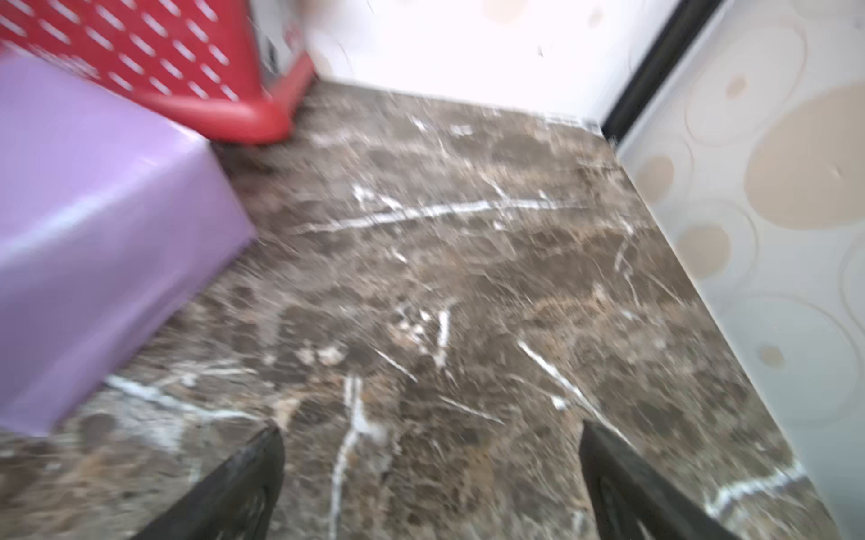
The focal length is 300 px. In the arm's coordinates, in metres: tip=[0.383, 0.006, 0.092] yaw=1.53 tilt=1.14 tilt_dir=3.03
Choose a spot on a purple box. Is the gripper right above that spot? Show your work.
Purple box: pixel (124, 222)
Going straight down, the gripper lands at: (406, 472)
Gap right in the picture ≈ -0.138 m
Gap up in the picture ≈ 0.077 m
Picture right, in the arm's axes = (cos(yaw), sin(yaw)) = (cos(1.53), sin(1.53)) = (0.041, 0.999)
Picture up, in the arm's axes = (-sin(yaw), cos(yaw)) = (-0.999, 0.041)
Move = gap right · picture right + gap up · picture up = -0.138 · (0.041, 0.999) + 0.077 · (-0.999, 0.041) = (-0.083, -0.135) m
Target = tip + move = (0.383, 0.006) + (-0.083, -0.135) = (0.300, -0.129) m
Length of the move = √((-0.083)² + (-0.135)²) = 0.158 m
Lined up (within 0.02 m)? 0.158 ≥ 0.02, so no
